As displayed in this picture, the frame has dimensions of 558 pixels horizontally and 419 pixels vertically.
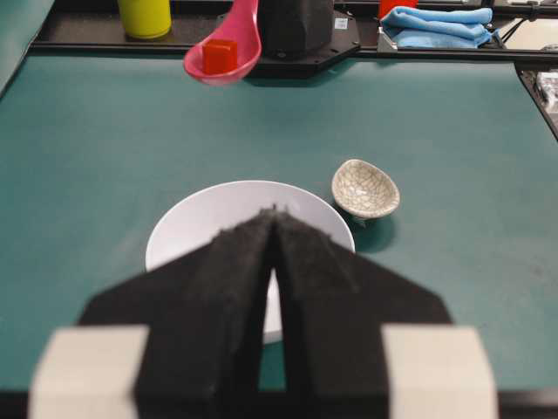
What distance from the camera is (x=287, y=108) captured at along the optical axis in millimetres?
635

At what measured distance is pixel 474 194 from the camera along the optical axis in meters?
0.517

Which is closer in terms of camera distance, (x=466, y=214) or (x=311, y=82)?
(x=466, y=214)

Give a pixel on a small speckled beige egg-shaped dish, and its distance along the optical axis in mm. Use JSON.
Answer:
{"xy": [365, 187], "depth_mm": 490}

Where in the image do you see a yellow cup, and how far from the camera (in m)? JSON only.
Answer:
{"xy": [144, 17], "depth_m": 0.768}

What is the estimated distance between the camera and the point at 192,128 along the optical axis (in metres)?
0.599

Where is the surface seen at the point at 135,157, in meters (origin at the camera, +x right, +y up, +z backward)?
(-0.134, 0.048, -0.555)

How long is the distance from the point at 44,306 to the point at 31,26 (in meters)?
0.522

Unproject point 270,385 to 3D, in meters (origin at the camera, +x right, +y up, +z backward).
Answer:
(0.001, -0.115, -0.355)

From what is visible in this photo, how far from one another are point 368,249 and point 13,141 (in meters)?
0.381

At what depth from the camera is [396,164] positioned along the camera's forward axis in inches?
21.71

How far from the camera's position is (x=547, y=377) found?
1.192 feet

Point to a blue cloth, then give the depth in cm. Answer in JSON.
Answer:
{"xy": [439, 25], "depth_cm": 80.1}

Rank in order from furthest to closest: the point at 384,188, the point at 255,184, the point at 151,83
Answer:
the point at 151,83 → the point at 384,188 → the point at 255,184

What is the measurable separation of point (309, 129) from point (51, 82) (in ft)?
1.076

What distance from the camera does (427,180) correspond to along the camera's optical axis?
0.532m

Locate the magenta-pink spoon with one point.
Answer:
[248, 37]

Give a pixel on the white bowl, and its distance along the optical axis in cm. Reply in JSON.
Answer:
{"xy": [200, 219], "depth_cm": 39.0}

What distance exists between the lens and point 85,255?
448mm

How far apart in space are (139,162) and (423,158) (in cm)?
28.4

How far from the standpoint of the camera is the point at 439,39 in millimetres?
794

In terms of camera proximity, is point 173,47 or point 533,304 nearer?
point 533,304
